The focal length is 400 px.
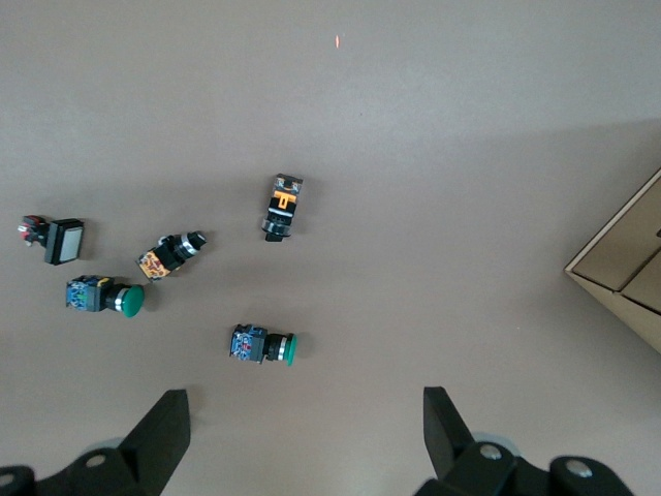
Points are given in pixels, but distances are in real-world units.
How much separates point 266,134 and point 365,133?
4.37 inches

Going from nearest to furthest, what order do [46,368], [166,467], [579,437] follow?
[166,467], [46,368], [579,437]

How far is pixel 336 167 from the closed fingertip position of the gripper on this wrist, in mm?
336

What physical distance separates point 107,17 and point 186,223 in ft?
0.758

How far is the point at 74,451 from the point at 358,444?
15.52 inches

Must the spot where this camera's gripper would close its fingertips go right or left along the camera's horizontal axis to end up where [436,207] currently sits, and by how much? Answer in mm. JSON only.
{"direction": "right", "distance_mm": 134}

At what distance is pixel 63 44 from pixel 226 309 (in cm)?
34.1

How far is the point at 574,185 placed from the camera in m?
0.474

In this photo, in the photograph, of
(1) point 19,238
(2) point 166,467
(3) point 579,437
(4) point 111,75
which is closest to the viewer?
(2) point 166,467

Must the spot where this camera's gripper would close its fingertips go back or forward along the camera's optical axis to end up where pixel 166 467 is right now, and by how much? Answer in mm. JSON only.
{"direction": "back", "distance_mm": 34}

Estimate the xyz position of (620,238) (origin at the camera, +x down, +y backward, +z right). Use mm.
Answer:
(-13, -456, 331)

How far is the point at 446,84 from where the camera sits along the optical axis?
44.3 centimetres

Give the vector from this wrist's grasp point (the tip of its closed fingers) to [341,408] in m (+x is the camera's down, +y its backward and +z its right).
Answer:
(0.156, -0.378, 0.022)

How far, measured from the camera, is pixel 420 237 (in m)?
0.485

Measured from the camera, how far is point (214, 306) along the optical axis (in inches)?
19.71

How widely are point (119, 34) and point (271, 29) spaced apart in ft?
0.531

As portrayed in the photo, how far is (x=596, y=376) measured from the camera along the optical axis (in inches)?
21.23

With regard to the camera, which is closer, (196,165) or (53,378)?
(196,165)

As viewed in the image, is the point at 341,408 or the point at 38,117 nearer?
the point at 38,117

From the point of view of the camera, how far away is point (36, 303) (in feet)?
1.618

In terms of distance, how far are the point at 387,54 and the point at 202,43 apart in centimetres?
20.0

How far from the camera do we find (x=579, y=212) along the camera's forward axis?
48.2 cm

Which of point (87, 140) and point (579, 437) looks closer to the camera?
point (87, 140)

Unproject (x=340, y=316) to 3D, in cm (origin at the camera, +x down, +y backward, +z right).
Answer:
(8.5, -50.8, 0.9)

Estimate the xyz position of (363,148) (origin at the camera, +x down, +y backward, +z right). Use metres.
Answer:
(-0.116, -0.458, 0.034)

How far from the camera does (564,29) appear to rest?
43.1 centimetres

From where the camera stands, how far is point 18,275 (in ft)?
1.586
